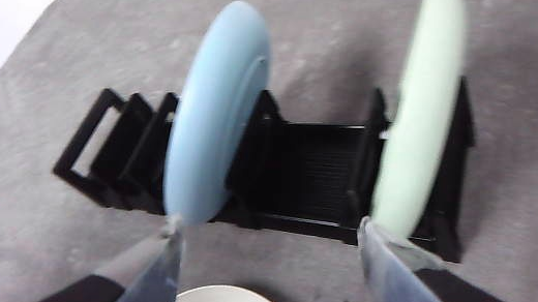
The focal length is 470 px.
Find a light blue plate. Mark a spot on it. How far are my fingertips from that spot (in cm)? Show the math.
Where the fingertips would meet: at (272, 232), depth: about 13.4 cm
Light blue plate: at (227, 79), depth: about 32.4 cm
Ahead = object depth - fingertip depth = 32.4 - 13.4 = 19.0 cm
Right of the fingertips: about -3.2 cm
Down from the fingertips: about -7.0 cm
Straight-line distance = sqrt(ahead^2 + right^2 + down^2) = sqrt(19.0^2 + (-3.2)^2 + (-7.0)^2) = 20.5 cm
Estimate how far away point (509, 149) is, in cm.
38.9
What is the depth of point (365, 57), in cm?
52.3
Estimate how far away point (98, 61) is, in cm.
76.7
